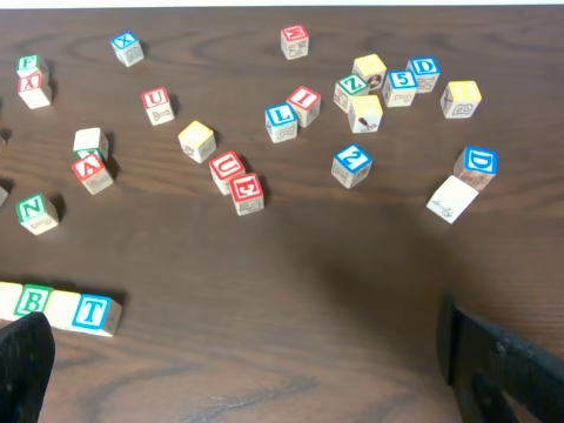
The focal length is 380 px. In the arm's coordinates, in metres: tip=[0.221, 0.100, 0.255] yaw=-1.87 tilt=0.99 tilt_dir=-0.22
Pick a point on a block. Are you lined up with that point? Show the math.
Block: pixel (455, 194)
Going straight down, the gripper lands at: (275, 416)
Error right in the image ≈ 0.184 m
Error up in the image ≈ 0.192 m
Image right, in the arm's axes = (cos(yaw), sin(yaw)) = (cos(-1.87), sin(-1.87)) = (-0.295, -0.956)
Image up, in the arm's axes = (-sin(yaw), cos(yaw)) = (0.956, -0.295)
Move = error right × image right + error up × image up = 0.184 × (-0.295, -0.956) + 0.192 × (0.956, -0.295) = (0.129, -0.233) m
Target = tip + move = (0.221, 0.100) + (0.129, -0.233) = (0.350, -0.133) m
Length of the move = √(0.129² + (-0.233)²) = 0.266 m
Lined up (within 0.02 m)? 0.266 ≥ 0.02, so no
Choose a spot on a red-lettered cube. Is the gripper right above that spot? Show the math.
Red-lettered cube: pixel (226, 165)
Going straight down, the gripper lands at: (275, 416)
Error right in the image ≈ -0.045 m
Error up in the image ≈ 0.237 m
Image right, in the arm's axes = (cos(yaw), sin(yaw)) = (cos(-1.87), sin(-1.87)) = (-0.295, -0.956)
Image up, in the arm's axes = (-sin(yaw), cos(yaw)) = (0.956, -0.295)
Move = error right × image right + error up × image up = -0.045 × (-0.295, -0.956) + 0.237 × (0.956, -0.295) = (0.240, -0.027) m
Target = tip + move = (0.221, 0.100) + (0.240, -0.027) = (0.461, 0.073) m
Length of the move = √(0.240² + (-0.027)²) = 0.242 m
Lined up (within 0.02 m)? 0.242 ≥ 0.02, so no
